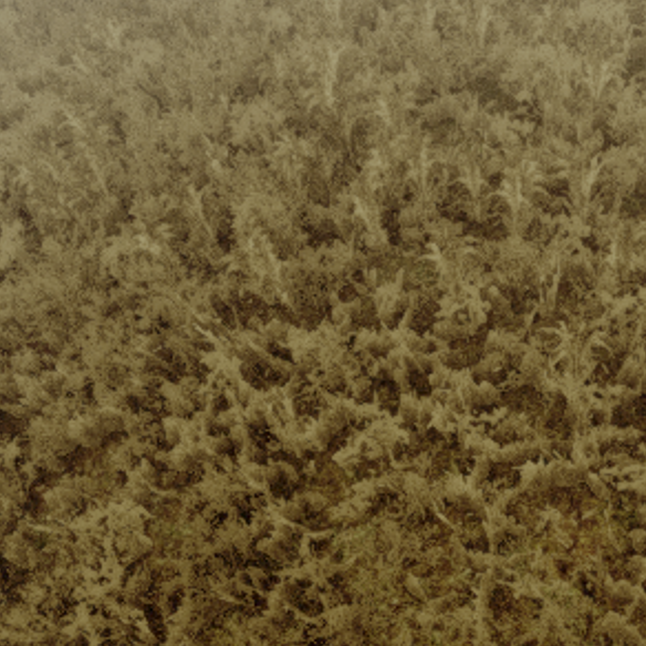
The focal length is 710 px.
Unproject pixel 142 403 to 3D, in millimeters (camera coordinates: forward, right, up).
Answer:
(5632, -1426, -648)

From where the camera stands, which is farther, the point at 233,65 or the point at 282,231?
the point at 233,65

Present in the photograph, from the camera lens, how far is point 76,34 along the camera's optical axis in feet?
28.5

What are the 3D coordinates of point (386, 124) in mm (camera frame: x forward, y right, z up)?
(5940, 533, 1652)

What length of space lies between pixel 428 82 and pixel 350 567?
14.6 ft

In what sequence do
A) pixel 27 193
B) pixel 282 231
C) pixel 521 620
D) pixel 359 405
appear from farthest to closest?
1. pixel 27 193
2. pixel 282 231
3. pixel 359 405
4. pixel 521 620

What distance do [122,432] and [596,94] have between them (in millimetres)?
4702

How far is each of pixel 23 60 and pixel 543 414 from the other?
751 centimetres

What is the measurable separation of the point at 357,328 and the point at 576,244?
1736mm

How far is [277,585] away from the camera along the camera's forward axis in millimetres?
4234

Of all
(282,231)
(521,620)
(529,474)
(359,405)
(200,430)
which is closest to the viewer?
(521,620)

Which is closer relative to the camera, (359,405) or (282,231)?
(359,405)

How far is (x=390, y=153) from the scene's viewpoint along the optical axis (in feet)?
18.7

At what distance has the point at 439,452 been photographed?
4784 millimetres

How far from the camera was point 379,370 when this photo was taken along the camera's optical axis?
5.14 meters

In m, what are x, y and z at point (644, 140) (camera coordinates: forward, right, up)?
(5.37, 2.46, 1.38)

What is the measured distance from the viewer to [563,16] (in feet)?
19.7

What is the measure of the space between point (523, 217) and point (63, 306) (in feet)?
12.9

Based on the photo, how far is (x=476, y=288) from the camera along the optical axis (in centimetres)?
492

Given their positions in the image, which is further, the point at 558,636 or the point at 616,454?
the point at 616,454

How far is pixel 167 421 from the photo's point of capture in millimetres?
5080

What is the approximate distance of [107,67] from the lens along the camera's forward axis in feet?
27.1

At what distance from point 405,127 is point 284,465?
3182 mm
